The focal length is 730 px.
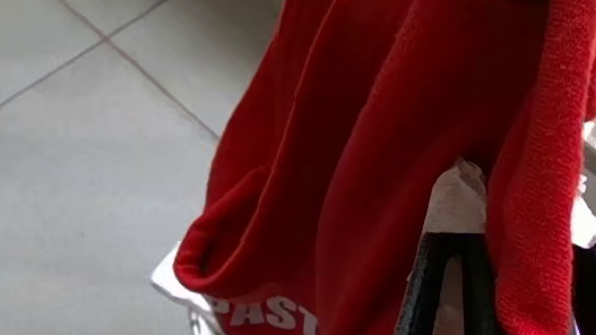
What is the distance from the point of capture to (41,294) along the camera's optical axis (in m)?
1.08

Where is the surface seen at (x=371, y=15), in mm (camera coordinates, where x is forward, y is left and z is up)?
(163, -17, 33)

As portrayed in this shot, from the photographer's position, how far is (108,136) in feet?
3.98

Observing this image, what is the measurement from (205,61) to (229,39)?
0.06 metres

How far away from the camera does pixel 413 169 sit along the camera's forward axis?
0.466ft

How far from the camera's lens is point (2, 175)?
117.7cm

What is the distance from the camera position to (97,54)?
4.254 feet

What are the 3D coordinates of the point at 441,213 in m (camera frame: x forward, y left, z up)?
(0.129, -0.026, -0.008)

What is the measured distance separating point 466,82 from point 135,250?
1024 mm

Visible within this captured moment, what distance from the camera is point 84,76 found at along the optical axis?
1274 mm

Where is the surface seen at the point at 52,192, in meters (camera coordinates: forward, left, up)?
(1.163, 0.349, -0.040)

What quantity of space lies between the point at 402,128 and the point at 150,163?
1.07 m

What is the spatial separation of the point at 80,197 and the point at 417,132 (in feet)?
3.52

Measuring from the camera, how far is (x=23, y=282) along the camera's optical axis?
1089mm

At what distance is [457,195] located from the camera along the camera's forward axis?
130 mm

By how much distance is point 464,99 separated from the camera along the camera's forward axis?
13.2cm
